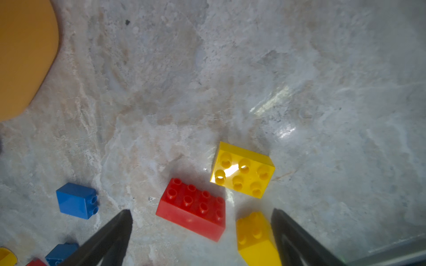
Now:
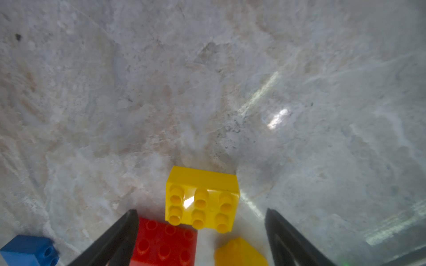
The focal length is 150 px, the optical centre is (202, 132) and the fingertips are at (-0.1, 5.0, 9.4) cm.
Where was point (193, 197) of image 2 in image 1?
[238, 164]
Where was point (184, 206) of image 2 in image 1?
[226, 173]
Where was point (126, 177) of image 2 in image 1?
[178, 145]
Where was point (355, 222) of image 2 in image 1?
[358, 212]
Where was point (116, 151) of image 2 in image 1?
[176, 122]
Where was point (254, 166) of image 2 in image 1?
[285, 151]
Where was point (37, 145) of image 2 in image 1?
[113, 107]
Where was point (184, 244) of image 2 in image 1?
[218, 206]
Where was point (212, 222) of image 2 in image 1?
[247, 188]
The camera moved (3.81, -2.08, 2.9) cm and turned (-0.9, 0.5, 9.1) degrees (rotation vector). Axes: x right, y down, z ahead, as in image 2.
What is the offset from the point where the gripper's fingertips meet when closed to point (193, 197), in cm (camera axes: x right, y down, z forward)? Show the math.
In image 1: (238, 164)
Lens distortion: small
Corrected for the turn = (238, 164) rotated by (0.9, -0.5, -9.1) degrees = (241, 156)
Disparity in x = 241 − 193 = 48 px
Pixels from centre = 241 − 202 = 39 px
Depth = (focal length × move right − pixels from centre × move ahead) / disparity = (150 × 3.81 − 39 × 2.9) / 48 = (571.5 − 113.1) / 48 = 458.4 / 48 = 9.5 cm
Right of the camera ≈ -0.6 cm
Down from the camera ≈ 3.8 cm
From the fingertips = (right, down, depth) − fingertips = (-0.6, 3.8, 9.5) − (-0.1, 5.0, 9.4) = (-0.5, -1.2, 0.1) cm
Would closing now pinch that exact spot? maybe
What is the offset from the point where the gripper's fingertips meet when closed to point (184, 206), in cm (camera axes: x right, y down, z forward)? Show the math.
In image 1: (226, 173)
Lens distortion: small
Corrected for the turn = (226, 173) rotated by (0.9, -0.5, -9.1) degrees = (231, 166)
Disparity in x = 231 − 184 = 47 px
Pixels from centre = 231 − 202 = 29 px
Depth = (focal length × move right − pixels from centre × move ahead) / disparity = (150 × 3.81 − 29 × 2.9) / 47 = (571.5 − 84.1) / 47 = 487.4 / 47 = 10.4 cm
Right of the camera ≈ -1.2 cm
Down from the camera ≈ 4.8 cm
From the fingertips = (right, down, depth) − fingertips = (-1.2, 4.8, 10.4) − (-0.1, 5.0, 9.4) = (-1.1, -0.2, 1.0) cm
Would closing now pinch that exact spot? maybe
